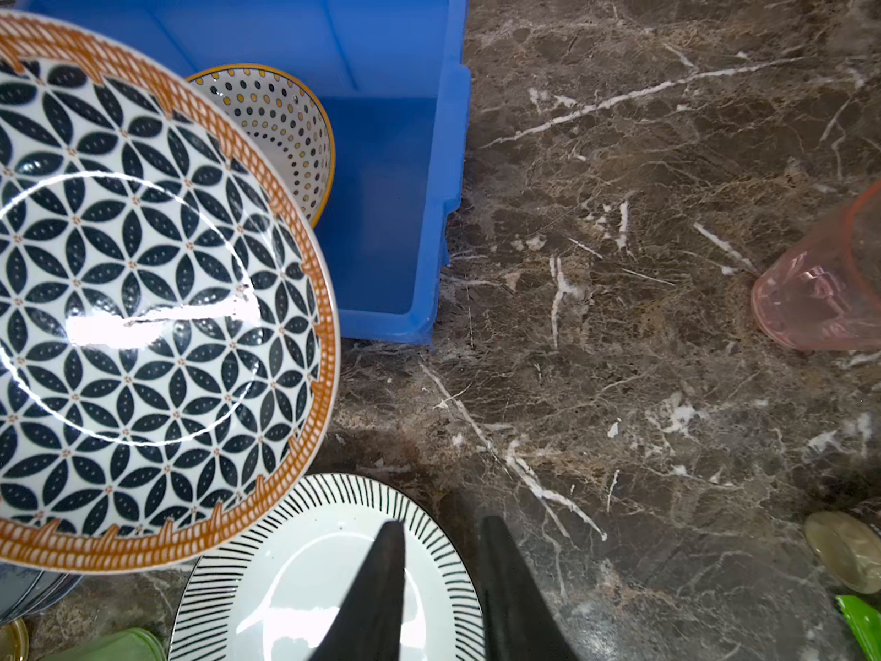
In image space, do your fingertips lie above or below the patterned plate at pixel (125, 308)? Below
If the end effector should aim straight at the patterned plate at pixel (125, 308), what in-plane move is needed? Left 14.2cm, up 1.9cm
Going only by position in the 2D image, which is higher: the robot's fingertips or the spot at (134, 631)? The robot's fingertips
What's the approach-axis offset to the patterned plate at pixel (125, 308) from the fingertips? Around 9.4cm
